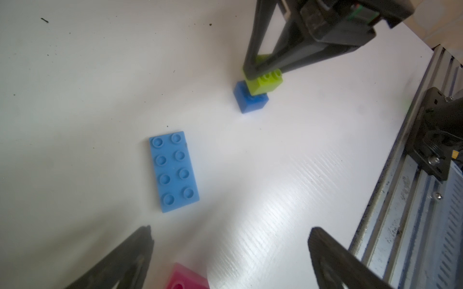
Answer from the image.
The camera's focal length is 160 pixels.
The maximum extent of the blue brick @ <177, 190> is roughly 6.2 cm.
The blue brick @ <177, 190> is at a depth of 13.9 cm.
